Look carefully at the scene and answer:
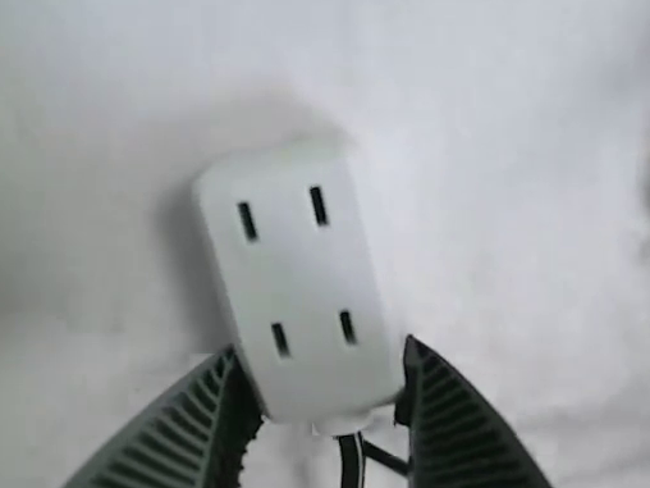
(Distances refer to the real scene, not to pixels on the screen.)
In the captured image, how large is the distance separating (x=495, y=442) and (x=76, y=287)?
7.9 centimetres

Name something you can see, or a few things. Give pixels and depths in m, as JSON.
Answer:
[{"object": "two-socket block", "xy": [288, 282], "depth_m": 0.099}]

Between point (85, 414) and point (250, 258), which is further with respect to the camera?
point (85, 414)

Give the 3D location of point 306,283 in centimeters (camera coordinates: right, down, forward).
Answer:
(-0.3, 0.7, 9.9)

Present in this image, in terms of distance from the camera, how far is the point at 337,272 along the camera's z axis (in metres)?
0.099

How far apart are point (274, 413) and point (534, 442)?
0.058 m

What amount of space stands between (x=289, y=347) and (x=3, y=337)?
5.8 cm

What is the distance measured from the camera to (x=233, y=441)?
4.00 inches

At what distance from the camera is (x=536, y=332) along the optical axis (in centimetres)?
11.6

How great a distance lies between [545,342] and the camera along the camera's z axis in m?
0.117

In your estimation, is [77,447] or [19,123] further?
[77,447]

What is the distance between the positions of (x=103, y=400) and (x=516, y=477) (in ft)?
0.265

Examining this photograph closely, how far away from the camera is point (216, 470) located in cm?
9.1

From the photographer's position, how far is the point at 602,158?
0.101 meters

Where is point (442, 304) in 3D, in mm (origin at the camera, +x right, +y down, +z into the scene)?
(22, 12, 113)

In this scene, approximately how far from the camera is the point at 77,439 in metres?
0.124

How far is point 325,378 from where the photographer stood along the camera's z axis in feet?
0.350
